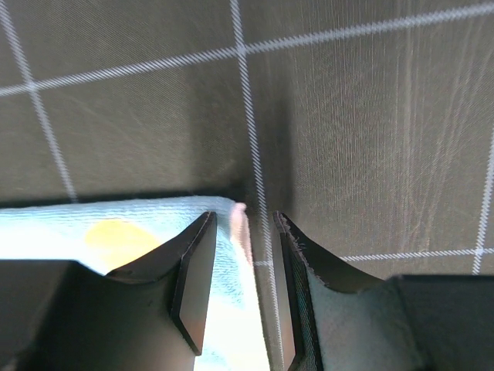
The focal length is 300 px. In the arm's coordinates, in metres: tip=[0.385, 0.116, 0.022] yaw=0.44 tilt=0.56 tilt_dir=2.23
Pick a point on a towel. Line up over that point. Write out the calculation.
Towel: pixel (102, 235)
Going straight down, the gripper lands at: (244, 217)
Gap right in the image ~ -0.079 m
Gap up in the image ~ -0.016 m
Image right, in the arm's axes = (cos(yaw), sin(yaw)) = (cos(0.44), sin(0.44)) = (0.905, 0.426)
Image up, in the arm's axes = (-sin(yaw), cos(yaw)) = (-0.426, 0.905)
Move = gap right * image right + gap up * image up = -0.079 * (0.905, 0.426) + (-0.016) * (-0.426, 0.905) = (-0.065, -0.048) m
Target = tip + move = (0.385, 0.116) + (-0.065, -0.048) = (0.320, 0.068) m
Distance to move = sqrt((-0.065)**2 + (-0.048)**2) = 0.081 m
Lined up already (within 0.02 m)? 0.081 >= 0.02, so no
